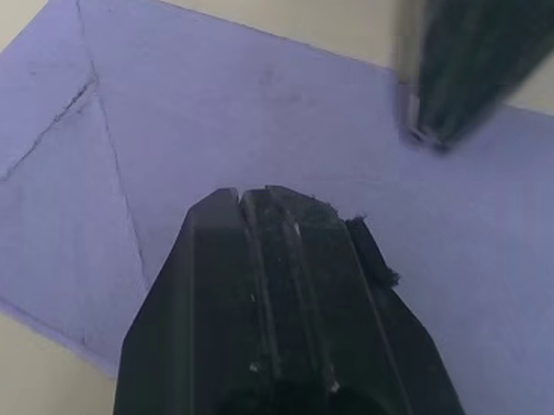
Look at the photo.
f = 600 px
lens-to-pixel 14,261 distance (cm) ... 10.0
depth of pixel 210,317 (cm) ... 6.2
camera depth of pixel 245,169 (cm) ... 10.6
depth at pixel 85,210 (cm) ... 10.2
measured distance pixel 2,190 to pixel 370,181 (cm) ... 6.7
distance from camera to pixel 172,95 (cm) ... 11.6
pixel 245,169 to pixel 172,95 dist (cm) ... 2.4
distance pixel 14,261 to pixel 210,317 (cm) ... 5.4
